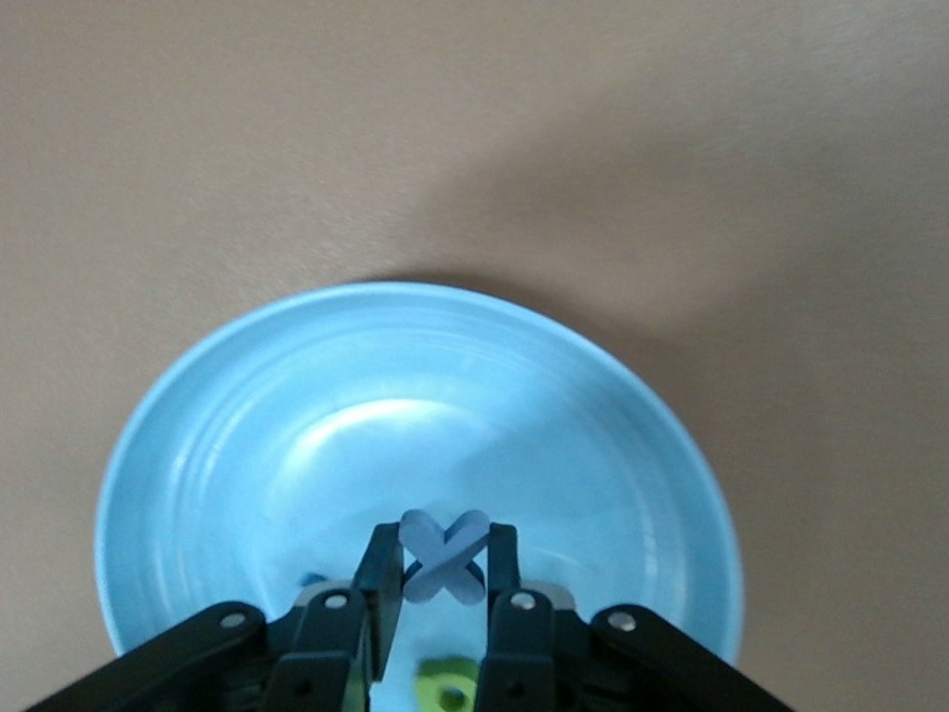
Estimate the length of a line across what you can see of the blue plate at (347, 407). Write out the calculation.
Physical size ≈ 17.6 cm
Edges: (108, 466), (711, 473)
Size in the image = √((711 − 108)² + (473 − 466)²) = 603 px
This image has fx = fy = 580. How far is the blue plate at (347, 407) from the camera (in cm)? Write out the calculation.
Depth = focal length × physical size / size in the image = 580 × 17.6 / 603 = 16.9 cm
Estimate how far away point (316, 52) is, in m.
0.17
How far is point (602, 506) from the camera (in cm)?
18.5
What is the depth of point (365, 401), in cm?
18.5
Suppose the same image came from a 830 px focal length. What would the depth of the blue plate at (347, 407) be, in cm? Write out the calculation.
Depth = focal length × physical size / size in the image = 830 × 17.6 / 603 = 24.2 cm
